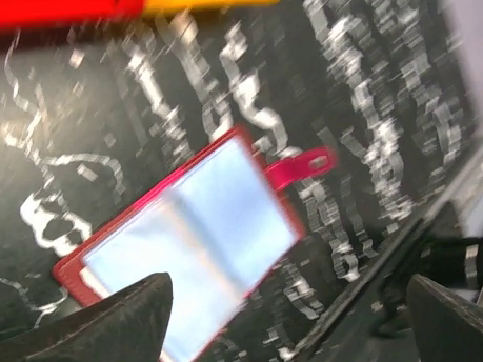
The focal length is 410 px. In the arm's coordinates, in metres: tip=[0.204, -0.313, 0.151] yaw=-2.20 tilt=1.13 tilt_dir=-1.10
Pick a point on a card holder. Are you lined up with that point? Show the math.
Card holder: at (214, 226)
Where the gripper would land if lowered straight down: (127, 274)
Offset right in the picture ≈ 0.055 m
Offset up in the picture ≈ 0.033 m
Picture right, in the arm's axes = (cos(yaw), sin(yaw)) = (cos(-2.20), sin(-2.20)) = (-0.589, -0.808)
Picture up, in the arm's axes = (-sin(yaw), cos(yaw)) = (0.808, -0.589)
Move = offset right × picture right + offset up × picture up = 0.055 × (-0.589, -0.808) + 0.033 × (0.808, -0.589) = (-0.006, -0.064) m
Goal = tip + move = (0.204, -0.313) + (-0.006, -0.064) = (0.198, -0.377) m
Length of the move = √((-0.006)² + (-0.064)²) = 0.064 m
Lined up (within 0.02 m)? 0.064 ≥ 0.02, so no
